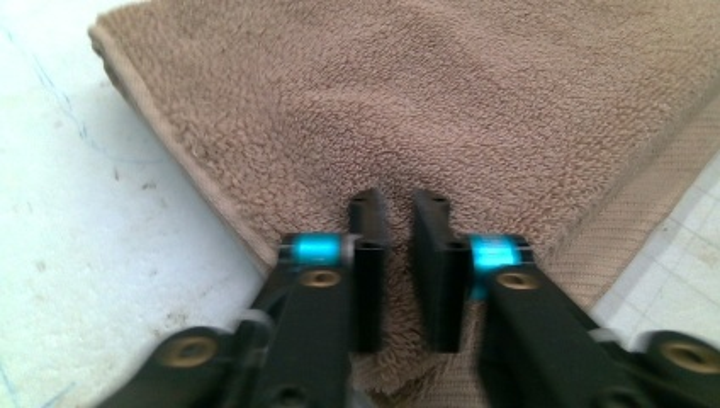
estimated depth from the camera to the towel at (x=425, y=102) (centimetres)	13.9
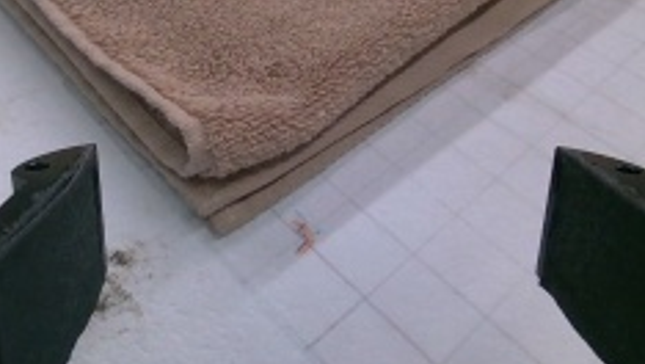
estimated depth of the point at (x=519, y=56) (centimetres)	22.4
